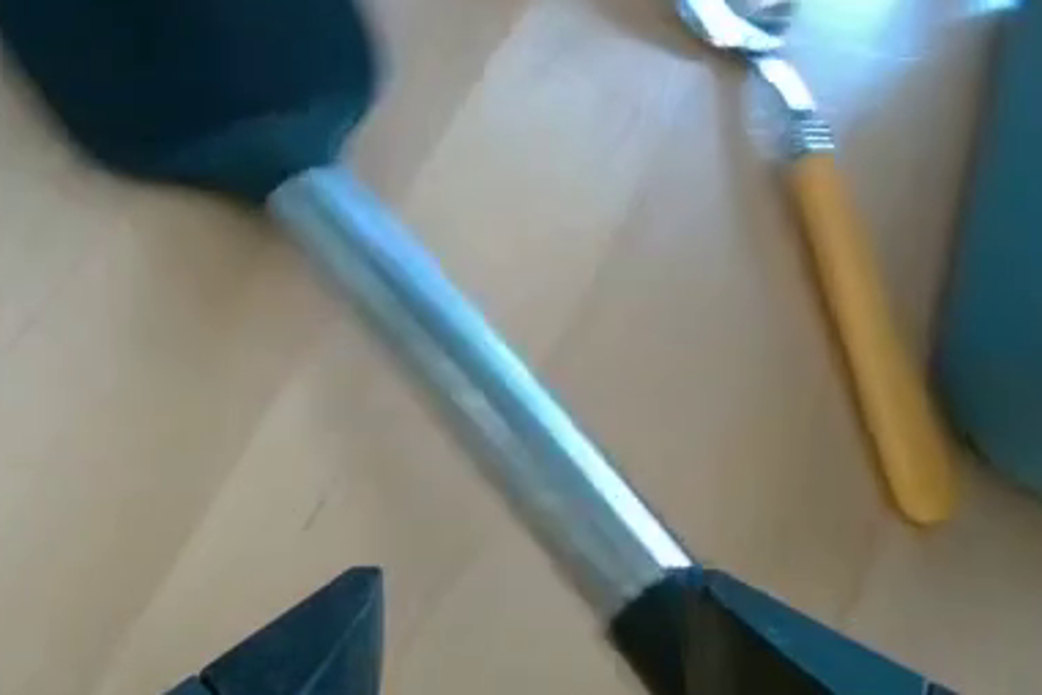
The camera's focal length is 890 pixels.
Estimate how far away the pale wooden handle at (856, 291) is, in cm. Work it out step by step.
True span ≈ 9.8 cm
Endpoints: (809, 155), (937, 521)
Span in pixels = √((937 - 809)² + (521 - 155)²) = 388 px
Depth = focal length × true span / span in pixels = 890 × 9.8 / 388 = 22.5 cm
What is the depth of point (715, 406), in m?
0.210
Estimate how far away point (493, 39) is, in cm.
21.7
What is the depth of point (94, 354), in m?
0.170
